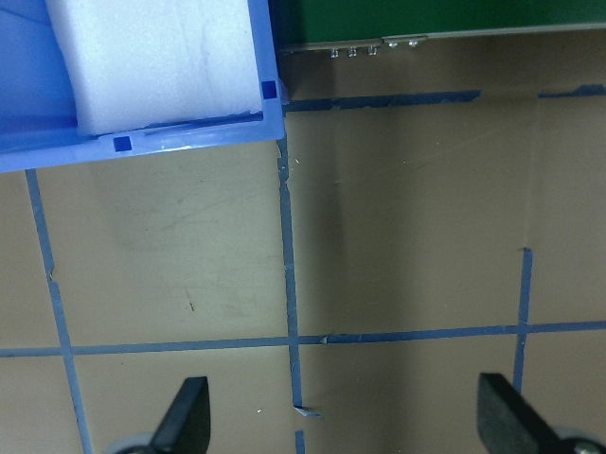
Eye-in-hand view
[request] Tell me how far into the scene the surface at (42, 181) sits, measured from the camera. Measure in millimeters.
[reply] That's 418 mm.
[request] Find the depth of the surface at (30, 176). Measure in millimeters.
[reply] Around 417 mm.
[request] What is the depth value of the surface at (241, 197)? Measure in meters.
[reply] About 0.423 m.
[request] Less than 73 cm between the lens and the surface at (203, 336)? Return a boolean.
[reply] True
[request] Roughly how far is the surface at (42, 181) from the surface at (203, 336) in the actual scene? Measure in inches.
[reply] About 8.6 in, straight-line.
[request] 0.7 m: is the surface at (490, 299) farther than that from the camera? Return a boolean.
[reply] False
